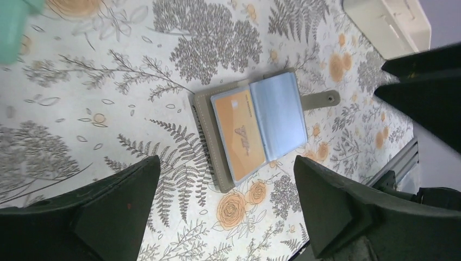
[request] Longest side of the gold card — how long?
[reply] 0.09 metres.
